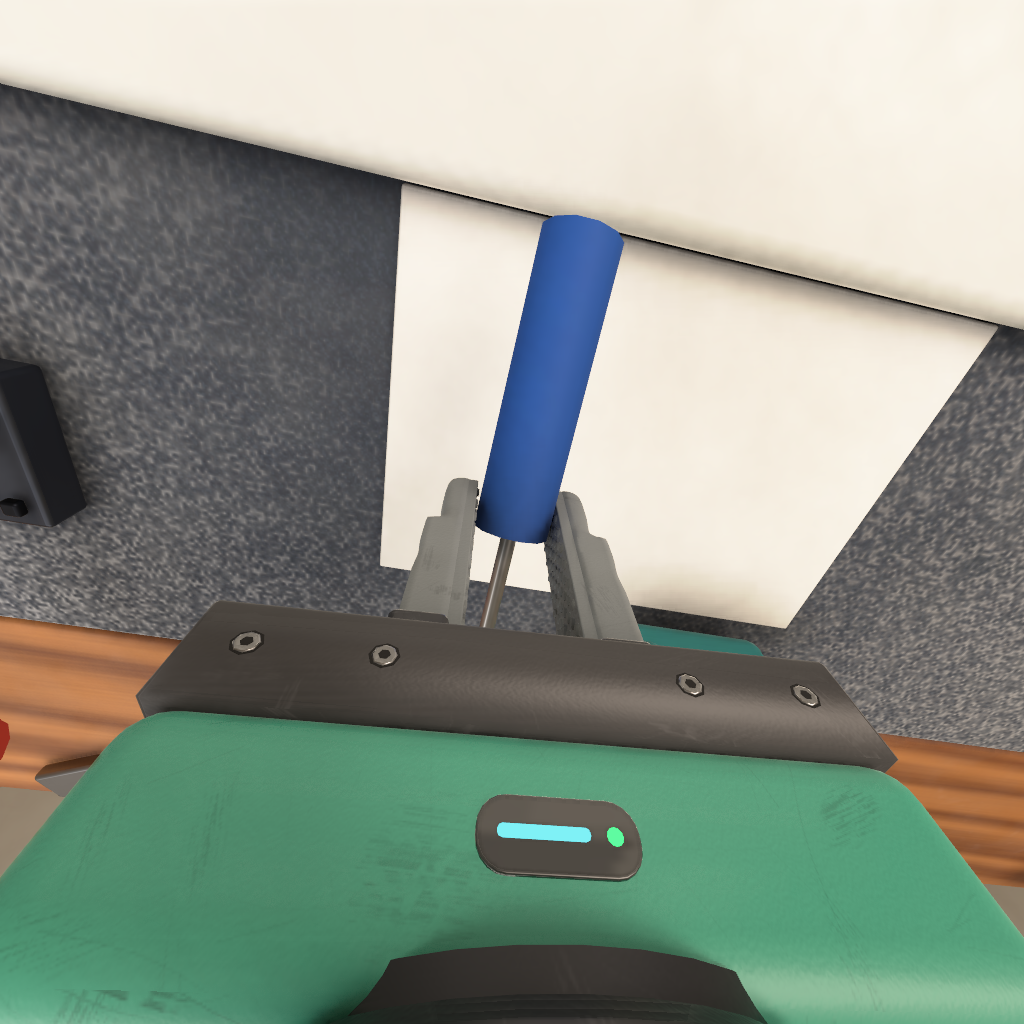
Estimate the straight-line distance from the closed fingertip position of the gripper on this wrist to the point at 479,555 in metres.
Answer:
0.115

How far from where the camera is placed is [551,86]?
0.151m

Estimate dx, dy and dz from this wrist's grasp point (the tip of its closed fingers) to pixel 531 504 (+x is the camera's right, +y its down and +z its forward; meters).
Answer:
(0.006, -0.001, -0.026)

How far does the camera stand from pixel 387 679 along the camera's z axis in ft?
0.215

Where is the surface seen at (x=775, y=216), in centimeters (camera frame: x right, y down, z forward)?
(10.1, -11.3, 16.9)

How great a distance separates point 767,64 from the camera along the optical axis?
148 mm

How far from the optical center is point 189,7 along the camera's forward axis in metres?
0.141

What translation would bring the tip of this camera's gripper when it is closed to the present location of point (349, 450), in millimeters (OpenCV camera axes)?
(-89, -32, 77)

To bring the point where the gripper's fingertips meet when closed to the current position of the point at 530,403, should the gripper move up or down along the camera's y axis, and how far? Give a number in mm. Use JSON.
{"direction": "up", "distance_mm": 31}

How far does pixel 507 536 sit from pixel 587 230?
91mm

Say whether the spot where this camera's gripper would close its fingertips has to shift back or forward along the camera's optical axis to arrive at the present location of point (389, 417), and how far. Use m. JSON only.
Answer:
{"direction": "forward", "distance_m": 0.065}

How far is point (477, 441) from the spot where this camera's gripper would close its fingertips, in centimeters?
8.2

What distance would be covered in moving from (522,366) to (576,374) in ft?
0.054

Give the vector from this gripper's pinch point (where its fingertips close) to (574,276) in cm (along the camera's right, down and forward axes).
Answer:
(1.8, -6.6, -3.9)

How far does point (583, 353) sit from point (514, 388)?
0.075 feet

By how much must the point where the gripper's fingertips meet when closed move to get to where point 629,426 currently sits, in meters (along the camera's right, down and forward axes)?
(0.062, -0.044, 0.067)

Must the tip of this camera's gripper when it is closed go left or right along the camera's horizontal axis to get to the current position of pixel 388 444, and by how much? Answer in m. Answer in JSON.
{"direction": "left", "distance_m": 0.066}

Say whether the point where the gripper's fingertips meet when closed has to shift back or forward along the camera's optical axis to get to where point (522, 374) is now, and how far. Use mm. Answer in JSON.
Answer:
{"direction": "back", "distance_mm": 31}

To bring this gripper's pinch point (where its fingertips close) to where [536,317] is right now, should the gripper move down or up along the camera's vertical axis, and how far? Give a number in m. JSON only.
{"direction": "up", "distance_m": 0.056}

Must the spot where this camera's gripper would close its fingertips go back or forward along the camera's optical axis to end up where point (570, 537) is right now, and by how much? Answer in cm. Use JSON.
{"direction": "back", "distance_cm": 3.1}
